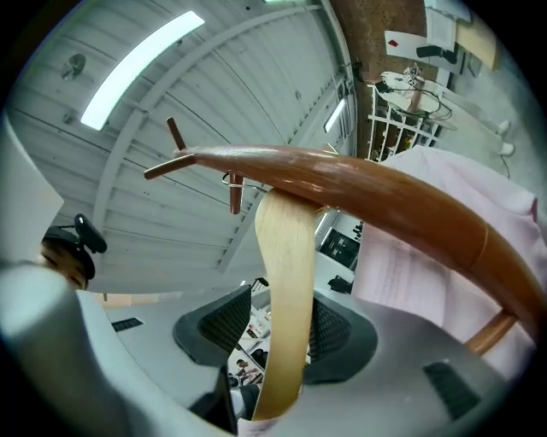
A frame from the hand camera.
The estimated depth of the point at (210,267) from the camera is 220.4 cm.
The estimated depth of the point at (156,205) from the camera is 116.4 cm.
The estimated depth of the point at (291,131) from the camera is 213.7 cm.
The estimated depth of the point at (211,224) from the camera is 185.1 cm.
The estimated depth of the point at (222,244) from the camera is 219.5 cm.
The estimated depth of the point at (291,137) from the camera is 220.8 cm.
